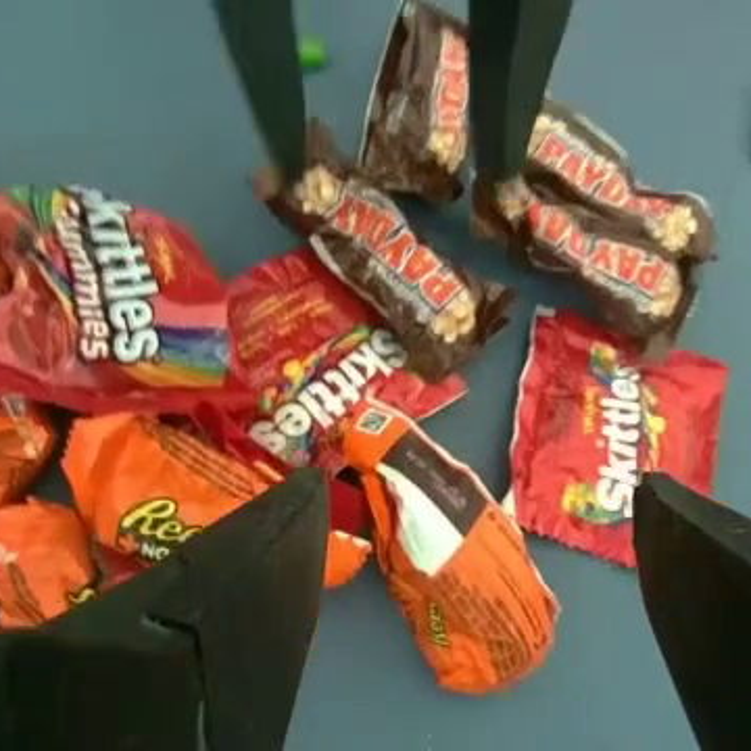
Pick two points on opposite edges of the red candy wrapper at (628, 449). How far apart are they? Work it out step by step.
Physical size ≈ 7.0 cm
Endpoints: (517, 413), (711, 476)
Apparent size = sqrt((711 - 517)^2 + (476 - 413)^2) = 204 px
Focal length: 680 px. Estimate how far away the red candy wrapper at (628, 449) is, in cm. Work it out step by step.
Distance from the camera = focal length * physical size / apparent size = 680 * 7.0 / 204 = 23.3 cm
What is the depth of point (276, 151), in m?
0.120
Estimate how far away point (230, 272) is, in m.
0.220
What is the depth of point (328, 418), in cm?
19.8
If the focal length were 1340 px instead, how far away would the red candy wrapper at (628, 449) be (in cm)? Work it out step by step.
Distance from the camera = focal length * physical size / apparent size = 1340 * 7.0 / 204 = 46.0 cm
